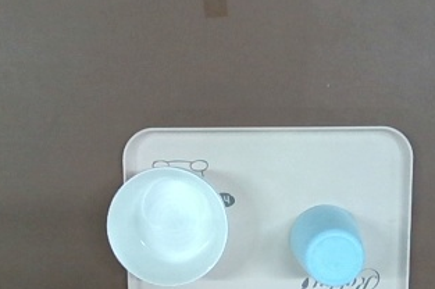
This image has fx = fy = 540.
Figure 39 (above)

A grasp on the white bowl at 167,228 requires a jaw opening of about 4.7 inches.
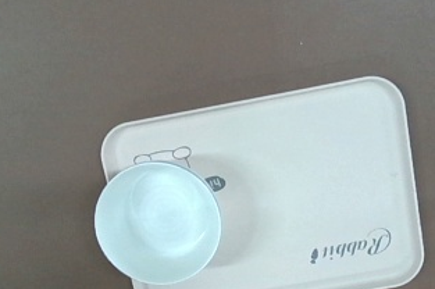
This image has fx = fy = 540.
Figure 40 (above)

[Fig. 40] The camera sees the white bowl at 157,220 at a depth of 21.6 inches.
